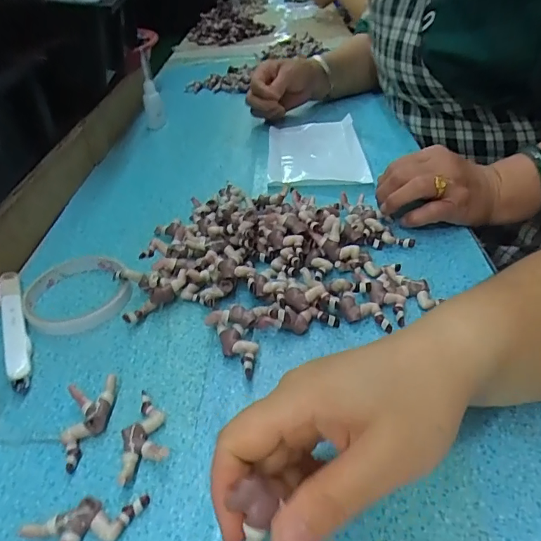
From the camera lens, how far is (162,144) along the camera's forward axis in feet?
2.12

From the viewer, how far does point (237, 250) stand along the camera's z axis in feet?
1.27

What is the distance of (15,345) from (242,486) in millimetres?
226

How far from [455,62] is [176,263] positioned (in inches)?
14.65

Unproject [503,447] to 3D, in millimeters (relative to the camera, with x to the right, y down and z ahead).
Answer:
(131, 100, 253)

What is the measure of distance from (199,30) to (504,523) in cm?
129.2

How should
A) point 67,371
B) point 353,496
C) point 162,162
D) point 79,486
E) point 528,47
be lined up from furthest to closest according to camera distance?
point 162,162 > point 528,47 > point 67,371 > point 79,486 > point 353,496

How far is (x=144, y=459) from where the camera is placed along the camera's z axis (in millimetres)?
256

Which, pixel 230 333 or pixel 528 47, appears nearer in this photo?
pixel 230 333

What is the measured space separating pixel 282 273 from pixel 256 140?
318 millimetres

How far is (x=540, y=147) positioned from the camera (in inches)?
16.69

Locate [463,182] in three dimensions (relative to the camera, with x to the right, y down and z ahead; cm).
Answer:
(17.1, -7.8, 39.7)

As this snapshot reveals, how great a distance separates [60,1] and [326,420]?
1.704ft

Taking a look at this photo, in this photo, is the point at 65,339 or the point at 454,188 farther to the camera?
the point at 454,188

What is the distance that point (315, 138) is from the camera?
0.61 m

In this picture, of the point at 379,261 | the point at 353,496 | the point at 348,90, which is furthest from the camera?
the point at 348,90

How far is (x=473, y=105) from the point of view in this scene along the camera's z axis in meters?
0.52

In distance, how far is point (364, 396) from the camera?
0.597ft

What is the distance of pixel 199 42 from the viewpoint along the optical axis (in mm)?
1192

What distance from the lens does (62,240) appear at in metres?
0.46

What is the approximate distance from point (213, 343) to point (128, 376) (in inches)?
2.45

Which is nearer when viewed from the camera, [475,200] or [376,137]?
[475,200]

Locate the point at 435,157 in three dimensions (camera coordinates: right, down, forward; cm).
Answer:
(15.0, -10.2, 40.8)
